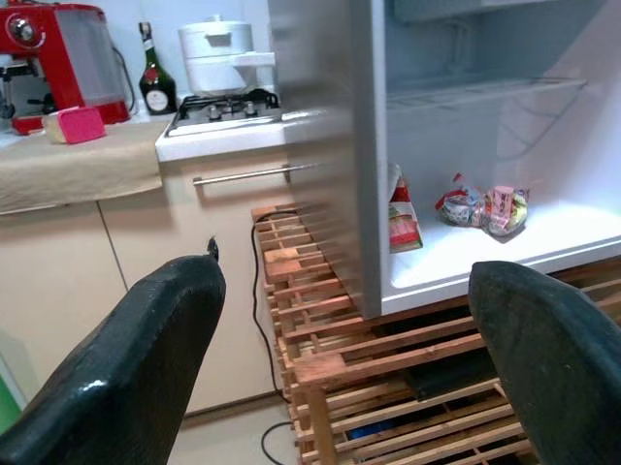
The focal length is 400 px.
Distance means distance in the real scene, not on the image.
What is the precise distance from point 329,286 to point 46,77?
0.876 meters

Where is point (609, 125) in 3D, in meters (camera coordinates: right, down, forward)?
(0.402, -0.146, 0.518)

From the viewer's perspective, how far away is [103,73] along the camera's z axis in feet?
3.184

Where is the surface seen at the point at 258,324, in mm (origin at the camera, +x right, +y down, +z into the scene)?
(-129, 223, 968)

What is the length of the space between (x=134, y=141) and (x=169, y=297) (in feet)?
2.533

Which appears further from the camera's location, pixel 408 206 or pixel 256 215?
pixel 256 215

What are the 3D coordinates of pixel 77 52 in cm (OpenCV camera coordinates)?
(-55.3, -43.1, 92.1)

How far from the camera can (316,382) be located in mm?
394

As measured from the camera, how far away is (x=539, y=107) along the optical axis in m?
0.602

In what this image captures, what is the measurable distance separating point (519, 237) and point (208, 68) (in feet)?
2.728

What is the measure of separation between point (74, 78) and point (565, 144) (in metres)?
1.042

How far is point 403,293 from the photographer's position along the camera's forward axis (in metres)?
0.463

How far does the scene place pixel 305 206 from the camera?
2.313 ft

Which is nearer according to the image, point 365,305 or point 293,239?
point 365,305

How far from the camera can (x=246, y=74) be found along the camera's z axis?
101.2 cm

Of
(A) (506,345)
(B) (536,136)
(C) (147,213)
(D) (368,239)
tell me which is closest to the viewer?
(A) (506,345)

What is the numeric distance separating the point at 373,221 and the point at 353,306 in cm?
14.5

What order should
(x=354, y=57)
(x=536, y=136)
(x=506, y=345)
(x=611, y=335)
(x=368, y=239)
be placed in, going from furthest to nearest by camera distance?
(x=536, y=136) → (x=368, y=239) → (x=354, y=57) → (x=506, y=345) → (x=611, y=335)

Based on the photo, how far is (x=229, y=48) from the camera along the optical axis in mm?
970

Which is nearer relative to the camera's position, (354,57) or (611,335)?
(611,335)

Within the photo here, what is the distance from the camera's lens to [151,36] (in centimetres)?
106.3

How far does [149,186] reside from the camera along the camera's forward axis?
72.9 centimetres

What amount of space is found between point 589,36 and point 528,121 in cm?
13.6
